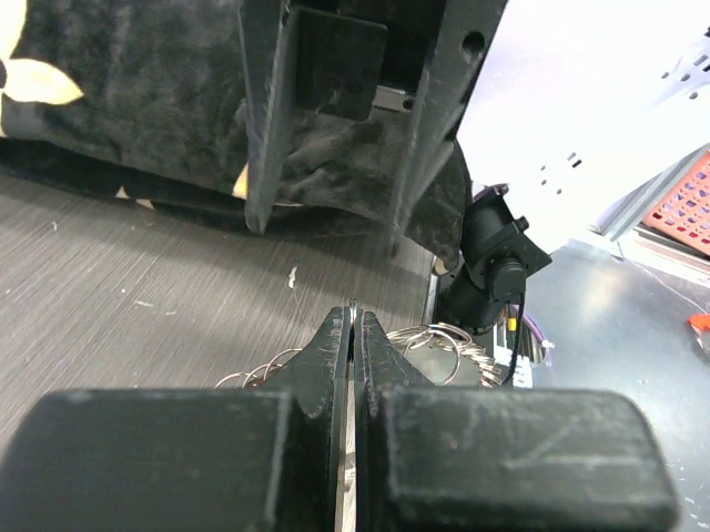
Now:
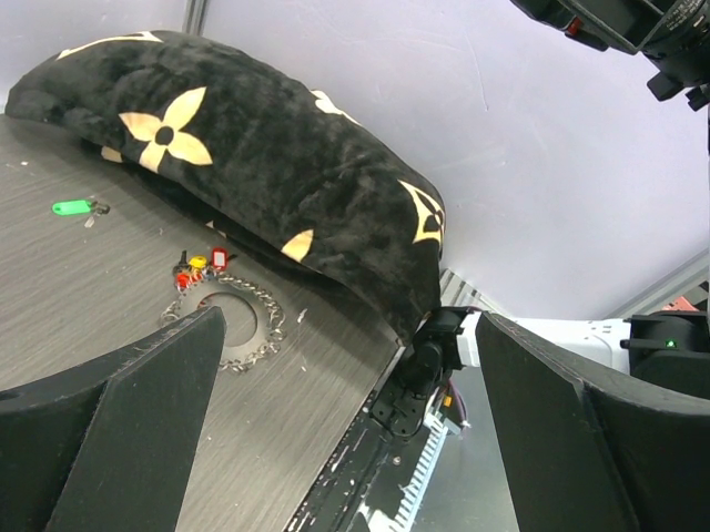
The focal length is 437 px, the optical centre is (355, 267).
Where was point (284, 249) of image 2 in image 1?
[236, 191]
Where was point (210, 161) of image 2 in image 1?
[79, 92]
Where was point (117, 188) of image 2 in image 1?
out of view
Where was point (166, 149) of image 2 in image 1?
[4, 93]
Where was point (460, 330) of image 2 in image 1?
[523, 223]
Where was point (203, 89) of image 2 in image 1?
out of view
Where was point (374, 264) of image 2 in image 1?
[370, 167]
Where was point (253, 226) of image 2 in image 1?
[179, 171]
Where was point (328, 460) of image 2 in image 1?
hidden
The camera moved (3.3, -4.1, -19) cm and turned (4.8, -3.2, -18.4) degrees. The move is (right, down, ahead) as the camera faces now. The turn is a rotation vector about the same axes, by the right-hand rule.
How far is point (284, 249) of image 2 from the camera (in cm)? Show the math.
In image 1: (236, 191)
Lens distortion: small
Without the rotation = (236, 191) rotated by (-4.8, 3.2, 18.4) degrees = (286, 200)
Shift in y = 200 - 249 = -49 px
Pixels from centre = 200 - 267 = -67 px
Depth = (focal length * move down - pixels from centre * move ahead) / shift = (437 * (-4.1) - (-67) * (-19)) / (-49) = (-1791.7 - 1273) / (-49) = -3064.7 / (-49) = 62.5 cm
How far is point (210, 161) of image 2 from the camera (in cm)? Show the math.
In image 1: (79, 92)
Lens distortion: small
Without the rotation = (79, 92) rotated by (-4.8, 3.2, 18.4) degrees = (179, 68)
Shift in y = 68 - 161 = -93 px
Pixels from centre = 68 - 267 = -199 px
Depth = (focal length * move down - pixels from centre * move ahead) / shift = (437 * (-4.1) - (-199) * (-19)) / (-93) = (-1791.7 - 3781) / (-93) = -5572.7 / (-93) = 59.9 cm
